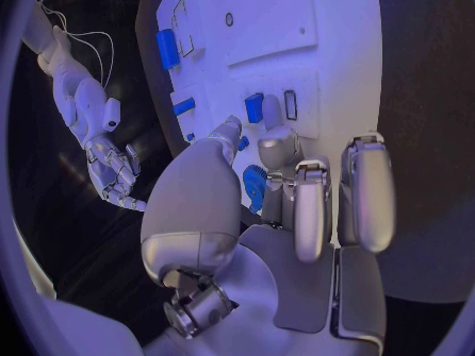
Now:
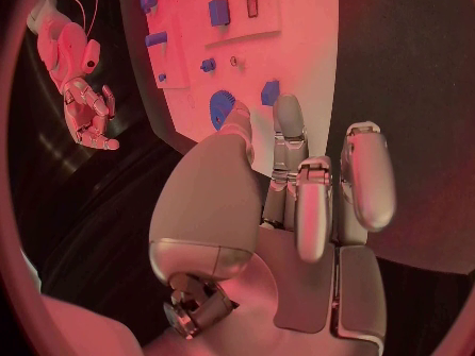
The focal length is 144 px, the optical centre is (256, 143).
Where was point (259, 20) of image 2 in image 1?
[298, 125]
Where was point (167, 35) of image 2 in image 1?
[195, 102]
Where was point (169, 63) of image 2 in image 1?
[198, 127]
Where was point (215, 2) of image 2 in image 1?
[252, 101]
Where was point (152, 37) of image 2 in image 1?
[180, 106]
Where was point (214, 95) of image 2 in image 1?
[247, 168]
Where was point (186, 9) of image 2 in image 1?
[215, 81]
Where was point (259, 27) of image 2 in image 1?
[297, 131]
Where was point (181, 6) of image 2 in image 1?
[208, 77]
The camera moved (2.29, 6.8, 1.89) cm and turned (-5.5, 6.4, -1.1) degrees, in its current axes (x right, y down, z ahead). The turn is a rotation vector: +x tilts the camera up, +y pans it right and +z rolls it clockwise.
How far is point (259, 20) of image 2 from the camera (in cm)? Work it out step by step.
Match in image 1: (298, 125)
Lens distortion: too large to triangulate
Estimated depth ~ 11.9 cm
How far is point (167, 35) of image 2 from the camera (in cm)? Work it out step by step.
Match in image 1: (195, 102)
Lens distortion: too large to triangulate
Estimated depth ~ 19.5 cm
